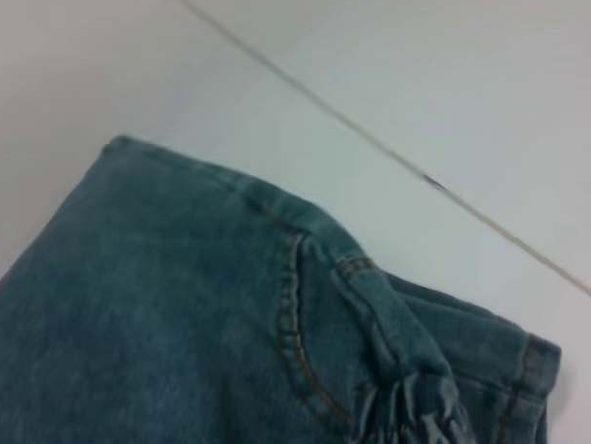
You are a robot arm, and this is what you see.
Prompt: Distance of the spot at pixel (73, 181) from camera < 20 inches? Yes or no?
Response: Yes

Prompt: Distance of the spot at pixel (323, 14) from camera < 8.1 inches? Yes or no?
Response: No

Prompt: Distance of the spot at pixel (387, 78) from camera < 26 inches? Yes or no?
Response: Yes

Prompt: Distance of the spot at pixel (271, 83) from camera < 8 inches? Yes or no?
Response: No

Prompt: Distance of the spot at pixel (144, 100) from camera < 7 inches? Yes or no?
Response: No

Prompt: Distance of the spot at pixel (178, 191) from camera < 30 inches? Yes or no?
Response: Yes

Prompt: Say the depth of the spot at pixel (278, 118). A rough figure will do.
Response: 14 inches.

